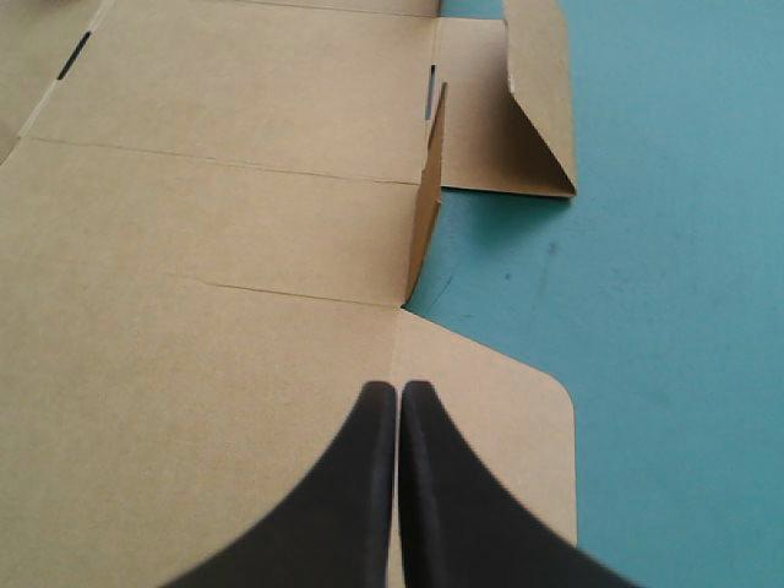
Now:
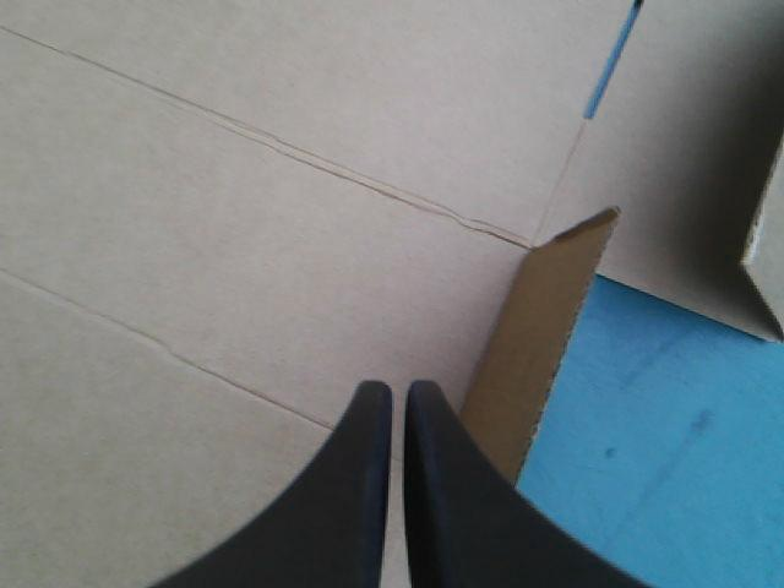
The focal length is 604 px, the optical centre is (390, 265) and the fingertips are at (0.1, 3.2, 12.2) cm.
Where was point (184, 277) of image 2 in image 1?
[203, 241]
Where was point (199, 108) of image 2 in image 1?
[189, 157]
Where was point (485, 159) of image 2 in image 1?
[378, 149]
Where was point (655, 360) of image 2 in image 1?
[512, 224]
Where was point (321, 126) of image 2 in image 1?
[272, 152]
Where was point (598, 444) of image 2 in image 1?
[498, 274]
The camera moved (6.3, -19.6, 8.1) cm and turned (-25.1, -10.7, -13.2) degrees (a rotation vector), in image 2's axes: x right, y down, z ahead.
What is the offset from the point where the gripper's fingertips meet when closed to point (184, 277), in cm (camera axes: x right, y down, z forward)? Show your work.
Match in image 1: (203, 241)
Lens distortion: small
With the camera's turn undone = (203, 241) rotated by (25.1, 10.7, 13.2) degrees = (349, -74)
Disparity in y = -74 - 277 = -351 px
Pixels from centre = -74 - 265 = -339 px
Depth = (focal length × move down - pixels from centre × move ahead) / disparity = (604 × (-19.6) - (-339) × 8.1) / (-351) = (-11838.4 - (-2745.9)) / (-351) = -9092.5 / (-351) = 25.9 cm
Right of the camera = (x - centre x) × depth / focal length = (184 - 390) × 25.9 / 604 = -8.8 cm
Down from the camera = (y - centre y) × depth / focal length = (277 - 265) × 25.9 / 604 = 0.5 cm
From the fingertips = (right, down, depth) - fingertips = (-8.8, 0.5, 25.9) - (0.1, 3.2, 12.2) = (-8.9, -2.7, 13.7) cm
Would closing now pinch that exact spot? no
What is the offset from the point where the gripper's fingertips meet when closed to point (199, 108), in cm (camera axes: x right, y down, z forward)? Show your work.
Match in image 1: (189, 157)
Lens distortion: small
With the camera's turn undone = (189, 157) rotated by (25.1, 10.7, 13.2) degrees = (348, -188)
Disparity in y = -188 - 108 = -296 px
Pixels from centre = -188 - 265 = -453 px
Depth = (focal length × move down - pixels from centre × move ahead) / disparity = (604 × (-19.6) - (-453) × 8.1) / (-296) = (-11838.4 - (-3669.3)) / (-296) = -8169.1 / (-296) = 27.6 cm
Right of the camera = (x - centre x) × depth / focal length = (199 - 390) × 27.6 / 604 = -8.7 cm
Down from the camera = (y - centre y) × depth / focal length = (108 - 265) × 27.6 / 604 = -7.2 cm
From the fingertips = (right, down, depth) - fingertips = (-8.7, -7.2, 27.6) - (0.1, 3.2, 12.2) = (-8.8, -10.4, 15.4) cm
Would closing now pinch that exact spot? no
